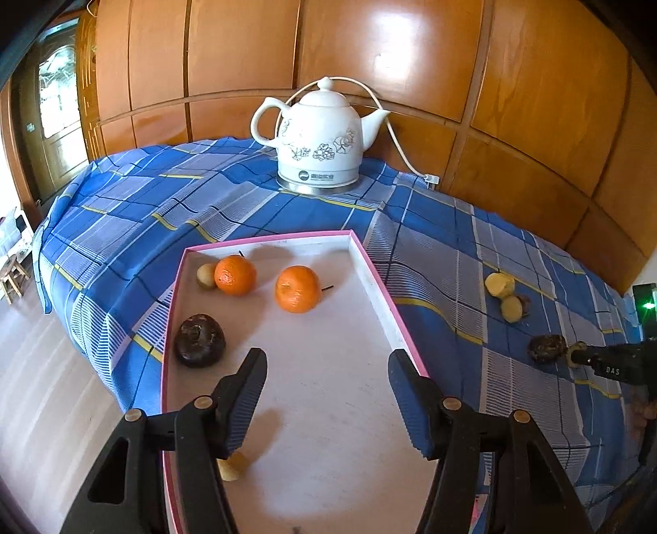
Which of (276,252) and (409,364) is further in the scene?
(276,252)

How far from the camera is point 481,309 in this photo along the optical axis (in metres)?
0.263

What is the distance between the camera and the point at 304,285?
8.28 inches

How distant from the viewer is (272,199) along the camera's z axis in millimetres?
377

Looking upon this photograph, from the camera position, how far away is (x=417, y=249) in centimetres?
31.8

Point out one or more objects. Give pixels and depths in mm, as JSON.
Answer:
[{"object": "white electric kettle", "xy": [318, 142], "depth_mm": 337}, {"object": "small yellowish fruit", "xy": [205, 275], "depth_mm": 223}, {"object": "pink-rimmed white tray", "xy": [372, 267], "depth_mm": 240}, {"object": "dark round fruit", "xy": [199, 340], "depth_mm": 175}]

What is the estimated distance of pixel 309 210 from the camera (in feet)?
1.174

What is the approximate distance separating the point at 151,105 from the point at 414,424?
3.496ft

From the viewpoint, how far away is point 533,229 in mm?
452

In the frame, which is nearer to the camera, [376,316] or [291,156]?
[376,316]

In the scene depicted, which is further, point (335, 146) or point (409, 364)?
point (335, 146)

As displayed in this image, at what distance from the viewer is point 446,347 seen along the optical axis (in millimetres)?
203

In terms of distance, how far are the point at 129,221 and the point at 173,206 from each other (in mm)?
100

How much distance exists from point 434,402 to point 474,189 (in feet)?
1.831

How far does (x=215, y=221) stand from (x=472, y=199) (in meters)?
0.530

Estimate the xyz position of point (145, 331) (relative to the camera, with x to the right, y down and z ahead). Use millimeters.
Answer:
(-176, 44, 197)

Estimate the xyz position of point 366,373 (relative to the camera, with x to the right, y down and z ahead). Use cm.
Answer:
(3.2, 7.0, 19.5)

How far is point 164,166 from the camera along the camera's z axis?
49.6 centimetres
